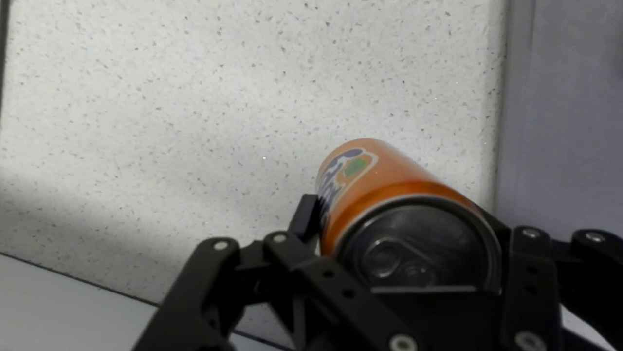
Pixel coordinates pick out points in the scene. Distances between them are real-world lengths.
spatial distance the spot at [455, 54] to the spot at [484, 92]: 33 millimeters
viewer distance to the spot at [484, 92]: 241 millimeters
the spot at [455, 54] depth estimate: 232 millimeters
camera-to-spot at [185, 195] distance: 279 millimeters
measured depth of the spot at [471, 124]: 249 millimeters
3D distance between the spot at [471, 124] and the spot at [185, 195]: 220 millimeters
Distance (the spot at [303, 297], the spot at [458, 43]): 202 millimeters
